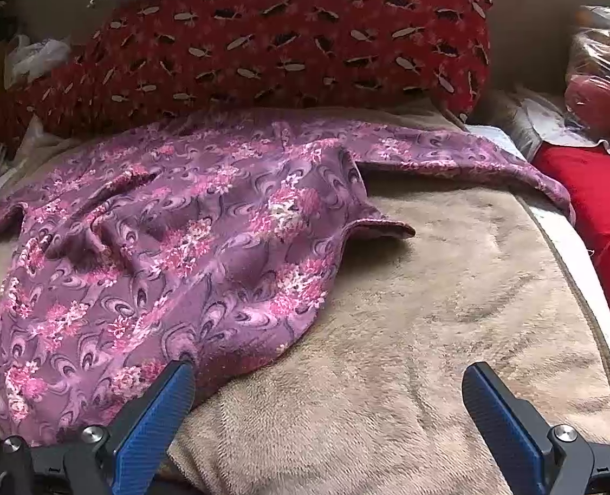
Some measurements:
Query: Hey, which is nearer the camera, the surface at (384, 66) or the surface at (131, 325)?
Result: the surface at (131, 325)
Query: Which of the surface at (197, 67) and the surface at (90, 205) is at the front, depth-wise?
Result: the surface at (90, 205)
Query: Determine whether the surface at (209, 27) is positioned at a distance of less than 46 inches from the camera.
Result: yes
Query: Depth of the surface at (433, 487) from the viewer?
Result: about 6.1 inches
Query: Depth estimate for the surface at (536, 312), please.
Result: about 8.7 inches
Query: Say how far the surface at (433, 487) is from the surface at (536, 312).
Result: about 6.4 inches
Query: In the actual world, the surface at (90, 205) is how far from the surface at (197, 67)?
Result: about 13.3 inches
